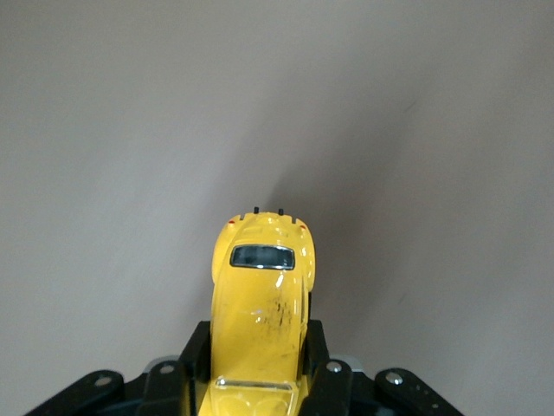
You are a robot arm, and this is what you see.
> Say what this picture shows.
A yellow toy car is held between black gripper jaws in front of a plain grey surface.
> closer to camera: the car at pixel (260, 295) or the surface at (299, 122)?
The car at pixel (260, 295)
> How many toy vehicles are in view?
Just one.
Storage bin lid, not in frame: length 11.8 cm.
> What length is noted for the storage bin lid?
The storage bin lid is noted as 11.8 cm long.
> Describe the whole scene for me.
A scuffed yellow toy car sits between two black gripper fingers with visible screws at the bottom of the frame. The rest is a plain grey surface with a soft dark shadow above and to the right of the car.
